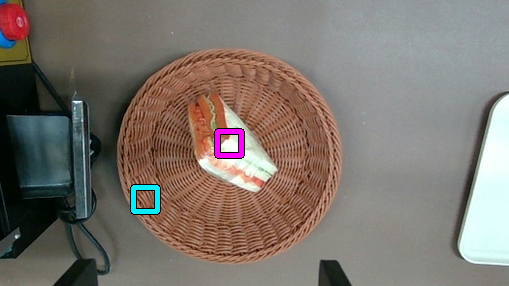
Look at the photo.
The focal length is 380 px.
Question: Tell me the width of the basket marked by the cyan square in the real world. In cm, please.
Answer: 29.4 centimeters or so.

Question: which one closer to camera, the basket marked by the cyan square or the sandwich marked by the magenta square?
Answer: I'd say the sandwich.

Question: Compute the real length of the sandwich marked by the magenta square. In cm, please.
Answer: About 14.6 centimeters, I think.

